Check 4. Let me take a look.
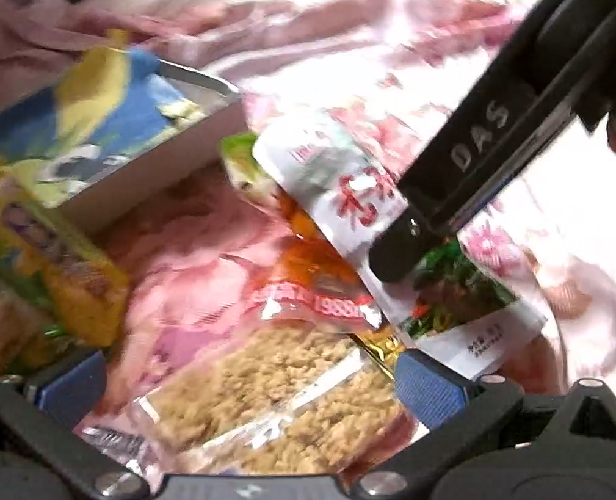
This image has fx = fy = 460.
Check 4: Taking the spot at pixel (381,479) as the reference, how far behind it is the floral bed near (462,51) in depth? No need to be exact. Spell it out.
Thirty-nine centimetres.
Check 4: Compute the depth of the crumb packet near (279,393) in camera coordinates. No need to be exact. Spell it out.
Eighteen centimetres.
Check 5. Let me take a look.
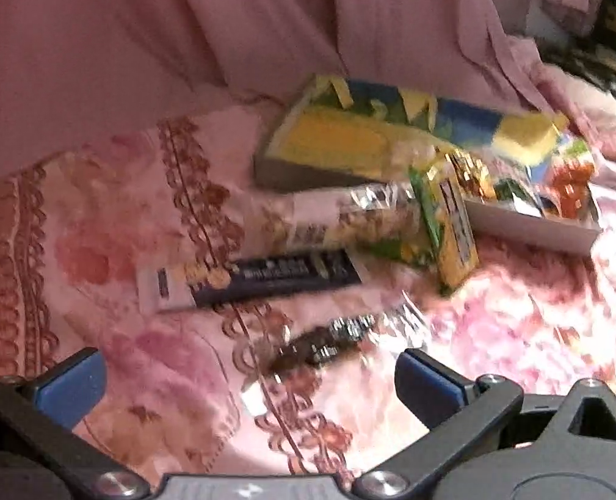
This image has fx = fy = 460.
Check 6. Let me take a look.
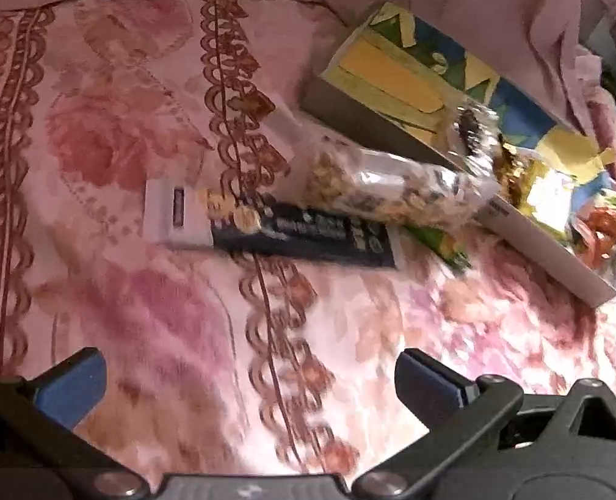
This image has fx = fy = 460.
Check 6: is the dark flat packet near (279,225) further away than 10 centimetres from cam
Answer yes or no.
Yes.
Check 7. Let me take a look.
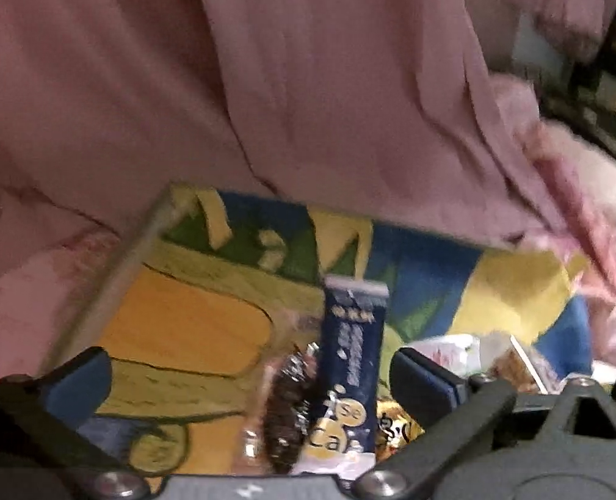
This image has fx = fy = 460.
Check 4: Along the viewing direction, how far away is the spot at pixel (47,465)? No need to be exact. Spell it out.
Six centimetres.
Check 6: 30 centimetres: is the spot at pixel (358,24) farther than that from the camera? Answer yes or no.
Yes.
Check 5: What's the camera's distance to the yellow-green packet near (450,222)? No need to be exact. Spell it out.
Thirty-six centimetres.
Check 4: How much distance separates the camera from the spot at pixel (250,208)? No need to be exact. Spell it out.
Twenty-nine centimetres.
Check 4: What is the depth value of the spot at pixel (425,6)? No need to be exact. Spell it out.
Forty-six centimetres.
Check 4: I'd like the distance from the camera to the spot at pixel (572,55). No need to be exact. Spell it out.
Eleven centimetres.
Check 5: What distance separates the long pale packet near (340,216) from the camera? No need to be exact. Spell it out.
Thirty-four centimetres.
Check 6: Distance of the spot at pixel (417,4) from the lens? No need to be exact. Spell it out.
Sixty centimetres.
